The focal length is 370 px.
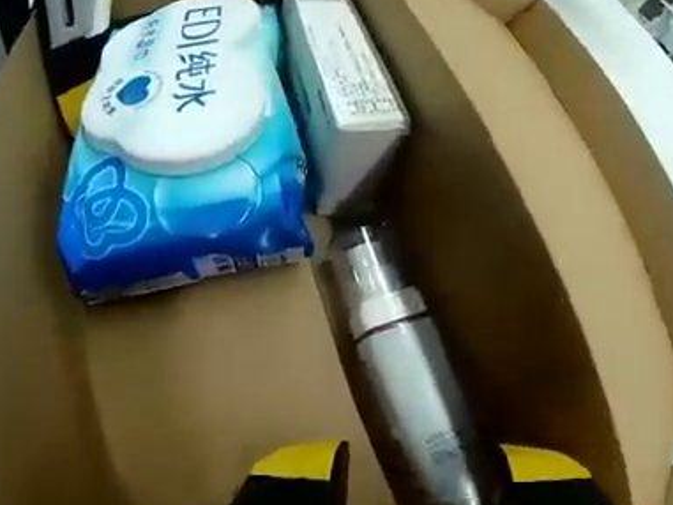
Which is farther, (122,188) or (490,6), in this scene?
(490,6)

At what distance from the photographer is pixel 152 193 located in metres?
0.108

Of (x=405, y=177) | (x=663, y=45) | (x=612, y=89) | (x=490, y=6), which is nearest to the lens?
(x=405, y=177)

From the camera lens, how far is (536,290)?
3.36 inches

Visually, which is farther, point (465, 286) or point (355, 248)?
point (355, 248)

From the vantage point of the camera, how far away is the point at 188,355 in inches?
5.39

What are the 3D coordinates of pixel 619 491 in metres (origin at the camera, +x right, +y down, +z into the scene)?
(0.070, 0.062, 0.060)

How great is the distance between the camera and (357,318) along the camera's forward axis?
133 mm

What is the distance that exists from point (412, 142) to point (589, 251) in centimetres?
7.1

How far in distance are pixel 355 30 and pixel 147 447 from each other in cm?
18.6

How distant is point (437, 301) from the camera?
0.129 meters

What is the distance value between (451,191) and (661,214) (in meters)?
0.152

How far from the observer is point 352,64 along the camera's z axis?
0.127m

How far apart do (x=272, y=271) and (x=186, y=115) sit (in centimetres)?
7.4

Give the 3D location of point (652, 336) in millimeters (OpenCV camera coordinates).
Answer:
(139, 36, 119)

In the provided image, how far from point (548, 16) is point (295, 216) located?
9.24 inches

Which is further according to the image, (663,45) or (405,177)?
(663,45)

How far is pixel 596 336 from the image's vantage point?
76mm

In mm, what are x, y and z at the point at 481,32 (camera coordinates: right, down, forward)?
(68, -115, 157)

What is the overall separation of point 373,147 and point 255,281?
72 mm

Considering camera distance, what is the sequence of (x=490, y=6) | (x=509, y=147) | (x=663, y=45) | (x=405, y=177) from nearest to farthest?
(x=509, y=147) < (x=405, y=177) < (x=490, y=6) < (x=663, y=45)

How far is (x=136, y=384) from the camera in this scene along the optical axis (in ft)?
0.420

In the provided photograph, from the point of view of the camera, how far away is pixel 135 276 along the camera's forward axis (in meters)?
0.117
